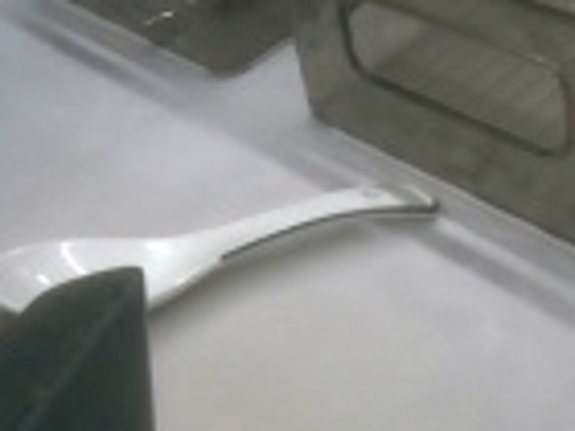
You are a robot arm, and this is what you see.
Of pixel <310, 112> and pixel <404, 350>, which lies nearer to the camera? Pixel <404, 350>
How far back from the lens is pixel <232, 371>? 24.7 cm
Quick one: depth of pixel <14, 396>? 7.3 cm
